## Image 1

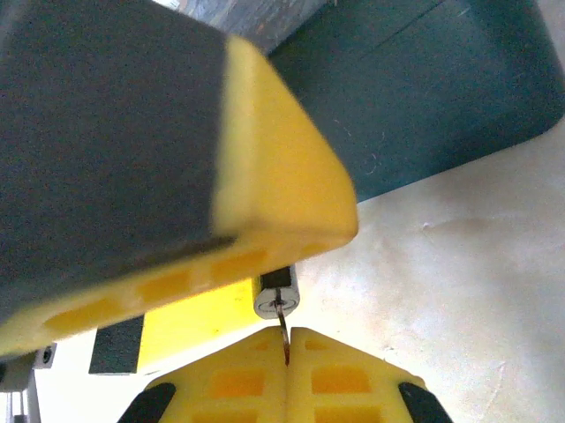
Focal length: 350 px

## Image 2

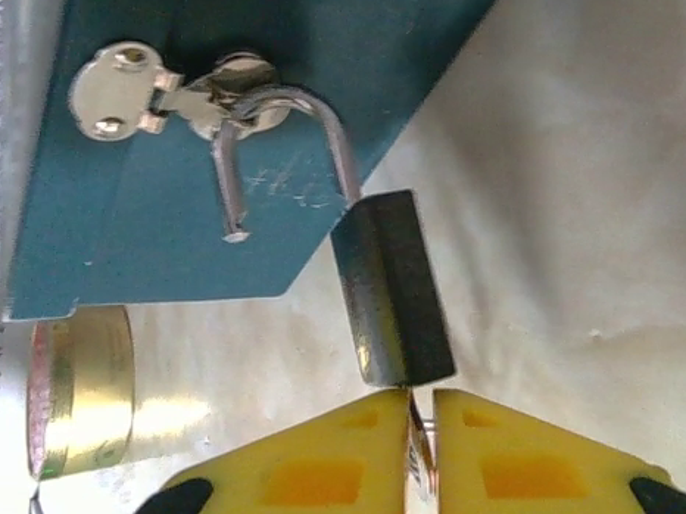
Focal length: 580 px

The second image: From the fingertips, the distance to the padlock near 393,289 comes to 0.9 inches.
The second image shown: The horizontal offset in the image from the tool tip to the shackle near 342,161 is 0.6 inches left.
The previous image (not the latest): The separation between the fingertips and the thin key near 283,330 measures 0.3 inches.
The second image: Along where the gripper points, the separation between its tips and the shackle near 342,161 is 1.3 inches.
